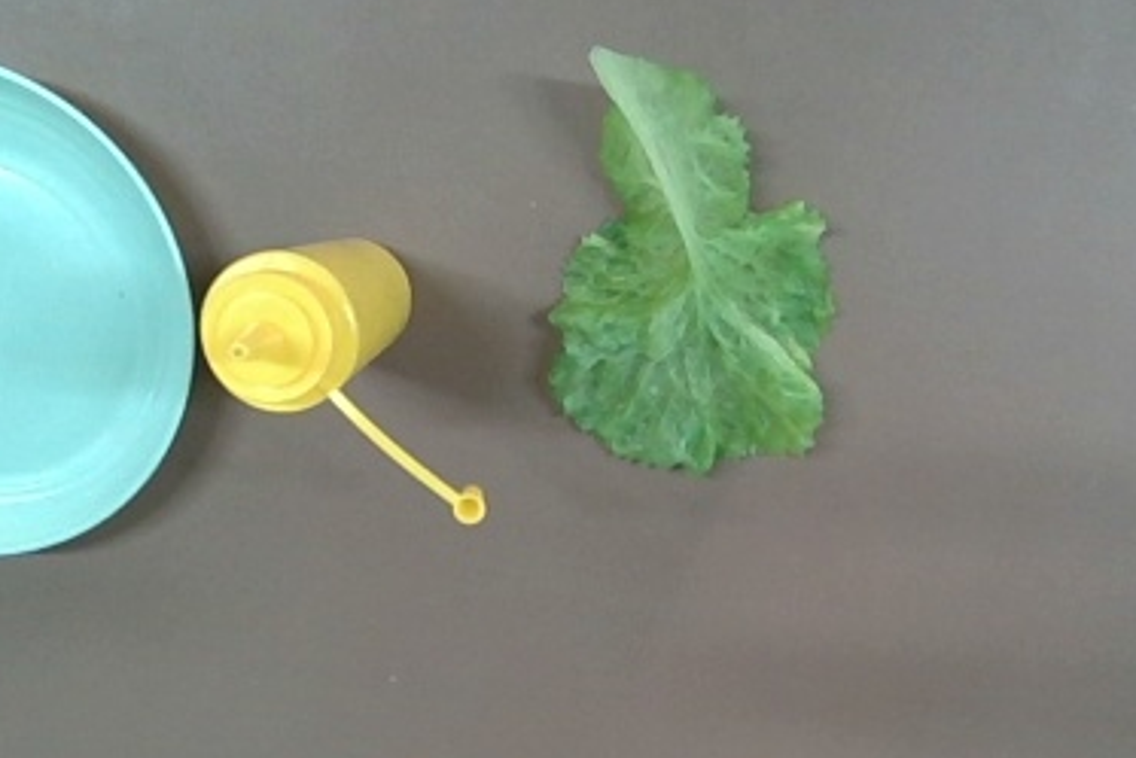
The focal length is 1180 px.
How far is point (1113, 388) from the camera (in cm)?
49.3
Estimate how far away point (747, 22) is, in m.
0.456
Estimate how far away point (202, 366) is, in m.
0.495
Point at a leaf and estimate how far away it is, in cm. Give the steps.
Pixel: (692, 312)
Endpoints: (669, 468), (727, 113)
Apparent size = √((727 − 669)² + (468 − 113)²) = 360 px
Actual size ≈ 14.3 cm
Depth = focal length × actual size / apparent size = 1180 × 14.3 / 360 = 46.9 cm
